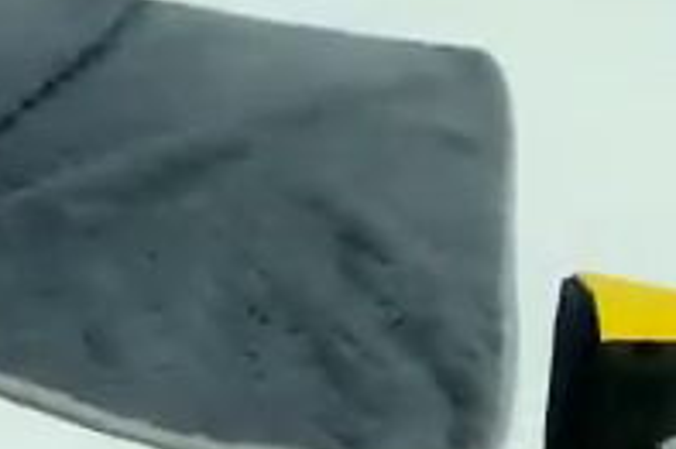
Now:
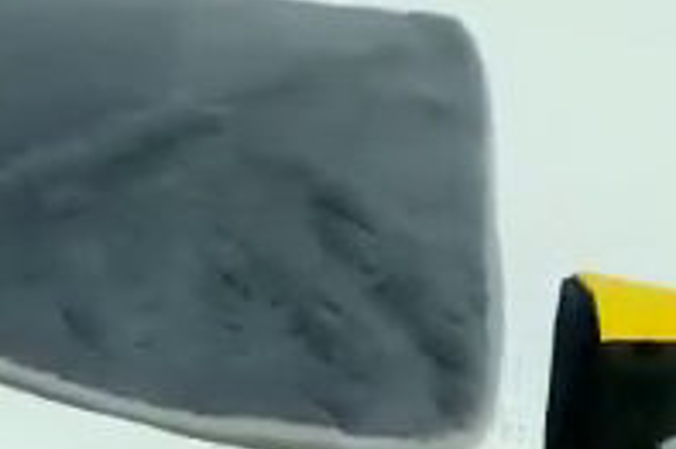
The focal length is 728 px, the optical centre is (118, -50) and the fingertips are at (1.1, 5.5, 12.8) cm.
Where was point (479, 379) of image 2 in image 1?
[491, 417]
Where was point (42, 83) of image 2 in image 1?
[67, 102]
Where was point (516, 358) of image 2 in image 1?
[529, 394]
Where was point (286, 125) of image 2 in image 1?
[311, 153]
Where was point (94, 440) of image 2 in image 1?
out of view
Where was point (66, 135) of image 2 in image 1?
[94, 156]
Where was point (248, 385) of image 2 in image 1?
[262, 413]
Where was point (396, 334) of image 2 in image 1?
[411, 368]
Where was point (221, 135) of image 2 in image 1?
[246, 160]
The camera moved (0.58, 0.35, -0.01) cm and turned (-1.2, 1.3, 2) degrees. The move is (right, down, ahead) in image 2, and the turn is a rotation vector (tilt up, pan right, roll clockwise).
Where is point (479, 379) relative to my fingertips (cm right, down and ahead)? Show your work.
In image 1: (491, 417)
Lens distortion: too large to triangulate
Depth by eye ≈ 18.5 cm
Right of the camera ≈ 11.8 cm
Down from the camera ≈ 14.0 cm
Offset = (right, down, depth) - fingertips = (11.8, 14.0, 18.5) - (1.1, 5.5, 12.8) = (10.7, 8.5, 5.7) cm
Between the fingers? no
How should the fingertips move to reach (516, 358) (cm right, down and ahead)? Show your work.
In image 1: (529, 394)
Lens distortion: too large to triangulate
Depth by eye ≈ 19.8 cm
Right of the camera ≈ 14.0 cm
Down from the camera ≈ 14.4 cm
Offset = (right, down, depth) - fingertips = (14.0, 14.4, 19.8) - (1.1, 5.5, 12.8) = (12.9, 8.9, 7.0) cm
Between the fingers? no
